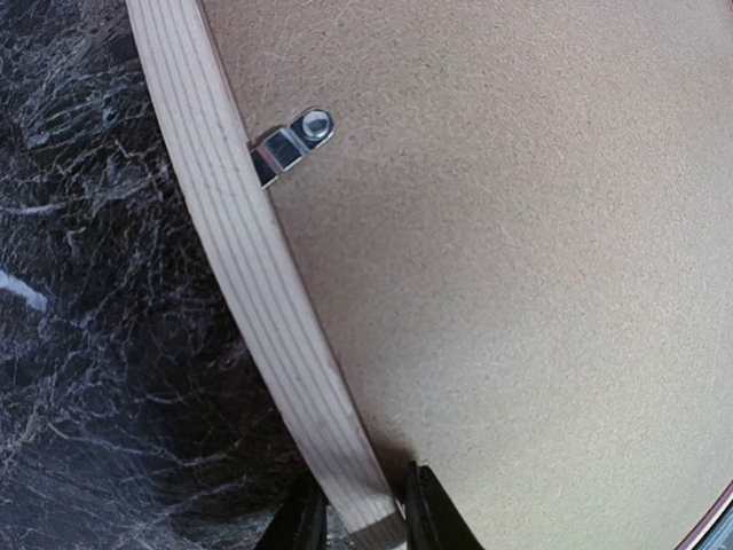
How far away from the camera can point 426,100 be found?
0.298ft

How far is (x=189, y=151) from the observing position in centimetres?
7.8

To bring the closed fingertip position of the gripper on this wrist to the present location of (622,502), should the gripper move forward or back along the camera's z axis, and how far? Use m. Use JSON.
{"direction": "forward", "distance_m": 0.034}

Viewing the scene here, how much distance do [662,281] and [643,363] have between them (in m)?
0.031

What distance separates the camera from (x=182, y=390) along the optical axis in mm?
88

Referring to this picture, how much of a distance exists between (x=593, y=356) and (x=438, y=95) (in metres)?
0.092

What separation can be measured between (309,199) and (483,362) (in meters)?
0.062

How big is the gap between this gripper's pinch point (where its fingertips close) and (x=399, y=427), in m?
0.018

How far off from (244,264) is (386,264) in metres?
0.033

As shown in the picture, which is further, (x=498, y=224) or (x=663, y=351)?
(x=663, y=351)

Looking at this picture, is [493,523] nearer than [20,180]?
No

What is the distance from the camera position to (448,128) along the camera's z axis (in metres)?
0.092

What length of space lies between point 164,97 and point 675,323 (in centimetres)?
18.5

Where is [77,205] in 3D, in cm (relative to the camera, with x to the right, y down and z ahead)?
(-6.7, -1.7, 7.7)

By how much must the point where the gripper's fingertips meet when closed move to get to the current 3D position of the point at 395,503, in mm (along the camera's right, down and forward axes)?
(8, 8, 2)

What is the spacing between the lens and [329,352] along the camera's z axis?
0.089m

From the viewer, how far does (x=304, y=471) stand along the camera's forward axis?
9.8 centimetres

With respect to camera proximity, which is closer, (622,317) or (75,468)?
(75,468)

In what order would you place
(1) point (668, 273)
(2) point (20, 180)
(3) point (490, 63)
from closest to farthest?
(2) point (20, 180) < (3) point (490, 63) < (1) point (668, 273)

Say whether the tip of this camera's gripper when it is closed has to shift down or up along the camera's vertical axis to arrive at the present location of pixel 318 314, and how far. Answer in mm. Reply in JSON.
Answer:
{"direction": "up", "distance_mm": 45}

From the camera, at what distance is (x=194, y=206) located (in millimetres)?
79

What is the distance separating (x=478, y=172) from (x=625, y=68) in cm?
8.0

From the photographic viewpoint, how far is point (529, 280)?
3.96 inches

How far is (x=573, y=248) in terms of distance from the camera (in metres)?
0.103

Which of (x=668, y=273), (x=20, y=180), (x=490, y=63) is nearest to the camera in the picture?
(x=20, y=180)

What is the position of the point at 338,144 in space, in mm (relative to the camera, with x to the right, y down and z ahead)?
(-4, -31, 89)

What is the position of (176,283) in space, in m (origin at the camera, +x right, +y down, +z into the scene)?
(-0.042, 0.002, 0.086)
